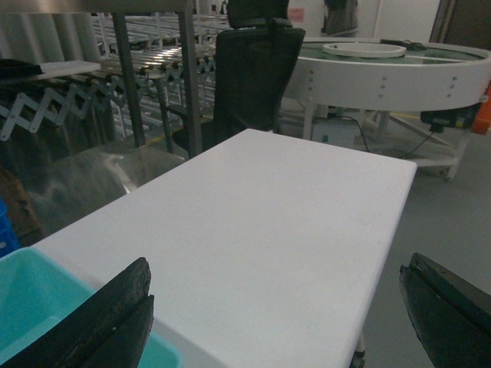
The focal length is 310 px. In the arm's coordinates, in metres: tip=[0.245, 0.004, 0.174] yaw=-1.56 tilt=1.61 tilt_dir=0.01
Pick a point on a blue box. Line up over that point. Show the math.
Blue box: at (45, 307)
Where the gripper would land: below the picture
Error right in the picture ≈ -0.242 m
Error up in the picture ≈ 0.171 m
Picture right, in the arm's axes = (cos(yaw), sin(yaw)) = (cos(-1.56), sin(-1.56)) = (0.011, -1.000)
Picture up, in the arm's axes = (-sin(yaw), cos(yaw)) = (1.000, 0.011)
Move = error right × picture right + error up × picture up = -0.242 × (0.011, -1.000) + 0.171 × (1.000, 0.011) = (0.168, 0.244) m
New position = tip + move = (0.245, 0.004) + (0.168, 0.244) = (0.413, 0.248) m
Length of the move = √(0.168² + 0.244²) = 0.296 m
Already lined up (within 0.02 m)? 0.296 ≥ 0.02, so no
